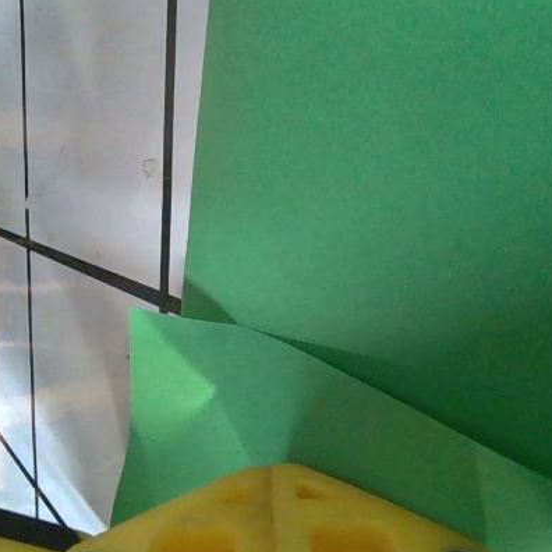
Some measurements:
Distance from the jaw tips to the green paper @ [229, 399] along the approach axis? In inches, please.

0.6

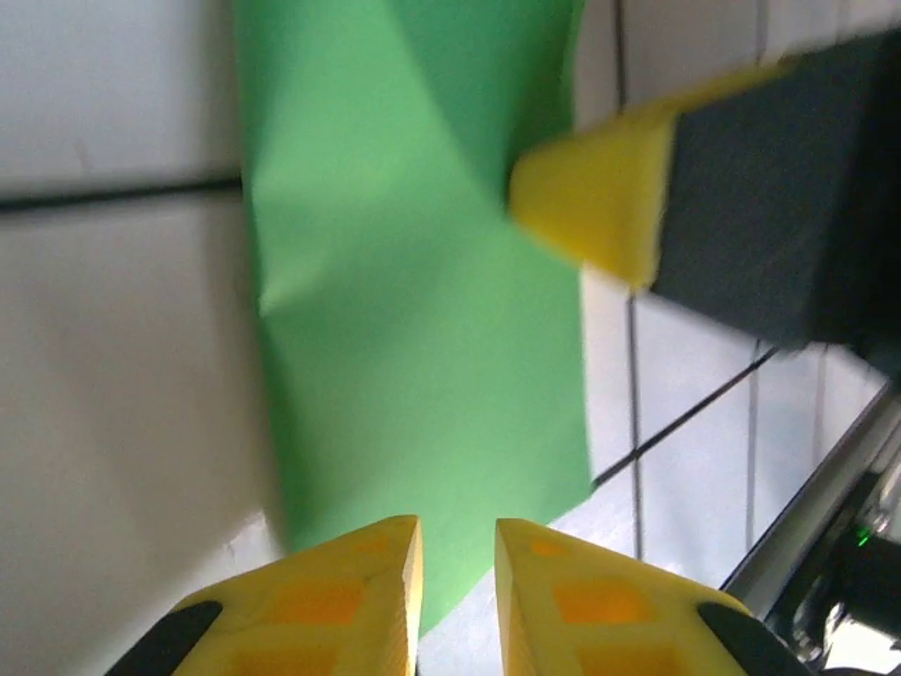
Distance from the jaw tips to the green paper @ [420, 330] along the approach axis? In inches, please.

1.6

